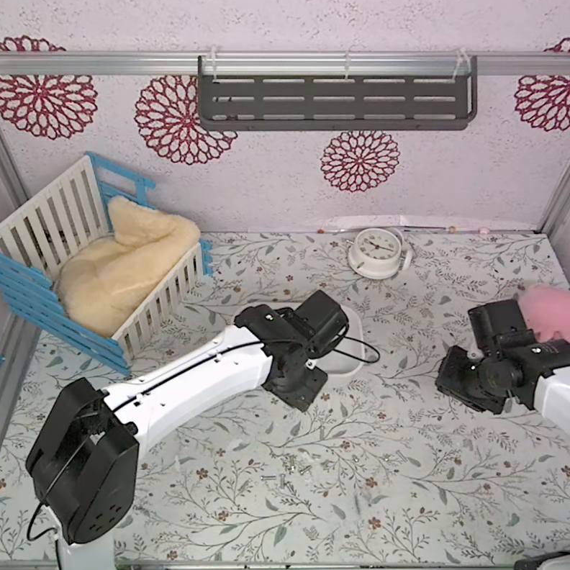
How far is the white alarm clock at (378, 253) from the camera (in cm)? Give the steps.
Edges: (346, 253), (410, 253)
Actual size: about 13.8 cm
Size in pixels = 410 - 346 = 64 px
Focal length: about 540 px
Distance from the camera = focal length * actual size / size in pixels = 540 * 13.8 / 64 = 116.4 cm
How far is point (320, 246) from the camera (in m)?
1.219
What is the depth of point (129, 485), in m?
0.484
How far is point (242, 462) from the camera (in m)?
0.901
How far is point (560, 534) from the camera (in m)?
0.826
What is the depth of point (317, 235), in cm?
125.7
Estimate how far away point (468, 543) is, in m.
0.819
